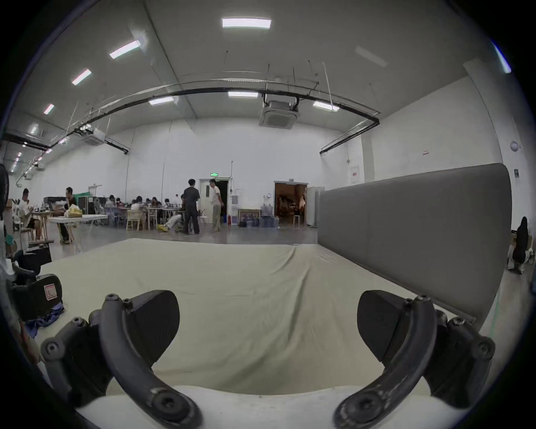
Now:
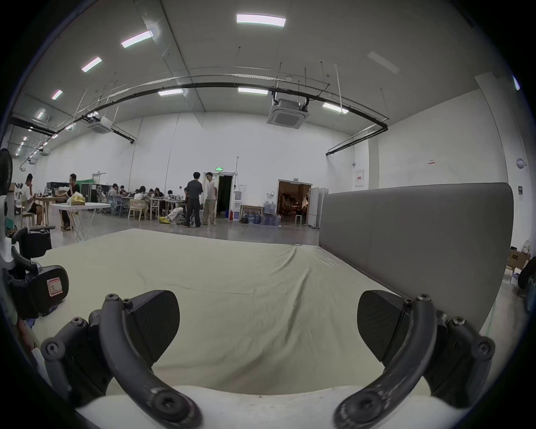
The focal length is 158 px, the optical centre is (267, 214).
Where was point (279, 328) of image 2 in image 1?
[281, 328]
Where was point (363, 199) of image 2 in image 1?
[359, 193]
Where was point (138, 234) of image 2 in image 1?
[136, 244]
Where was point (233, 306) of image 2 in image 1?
[233, 309]
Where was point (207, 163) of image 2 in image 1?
[202, 170]
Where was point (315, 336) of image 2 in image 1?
[318, 334]
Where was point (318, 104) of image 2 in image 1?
[308, 103]
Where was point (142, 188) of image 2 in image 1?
[139, 198]
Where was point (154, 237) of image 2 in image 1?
[153, 246]
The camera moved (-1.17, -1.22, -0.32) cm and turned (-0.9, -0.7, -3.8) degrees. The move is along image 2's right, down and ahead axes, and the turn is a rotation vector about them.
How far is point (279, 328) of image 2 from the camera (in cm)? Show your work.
In image 1: (281, 328)
Lens distortion: too large to triangulate
Estimated depth ≈ 38.6 cm
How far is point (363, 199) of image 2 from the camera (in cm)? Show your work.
In image 1: (359, 193)
Lens distortion: too large to triangulate
Estimated depth ≈ 85.6 cm
